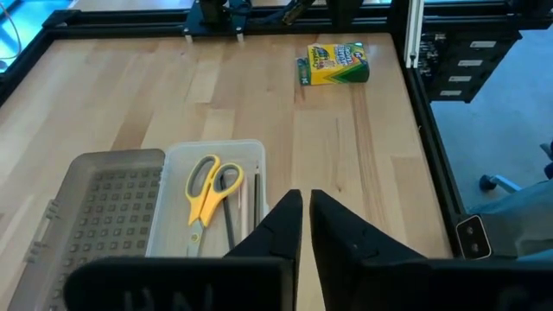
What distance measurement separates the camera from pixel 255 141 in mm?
387

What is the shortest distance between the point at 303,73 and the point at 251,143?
18.2 cm

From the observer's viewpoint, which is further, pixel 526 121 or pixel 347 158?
pixel 526 121

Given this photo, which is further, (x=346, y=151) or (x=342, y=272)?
(x=346, y=151)

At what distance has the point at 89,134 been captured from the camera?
0.45 meters

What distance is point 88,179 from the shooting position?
39.4cm

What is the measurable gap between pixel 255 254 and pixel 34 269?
1.320 feet

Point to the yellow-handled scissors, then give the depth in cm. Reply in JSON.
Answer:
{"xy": [207, 187], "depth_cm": 35.9}

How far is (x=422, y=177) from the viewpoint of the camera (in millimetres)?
374

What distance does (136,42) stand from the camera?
1.943 ft

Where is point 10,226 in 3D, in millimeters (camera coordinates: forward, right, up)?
(371, -359, -92)

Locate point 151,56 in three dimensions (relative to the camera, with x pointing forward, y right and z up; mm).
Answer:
(562, -257, 205)

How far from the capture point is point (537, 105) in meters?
1.41

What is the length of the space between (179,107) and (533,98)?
1786 millimetres

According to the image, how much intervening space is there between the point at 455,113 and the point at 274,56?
4.127ft

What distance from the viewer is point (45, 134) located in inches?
18.13

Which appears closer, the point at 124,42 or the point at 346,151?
the point at 346,151

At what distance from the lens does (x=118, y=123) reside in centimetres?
46.4
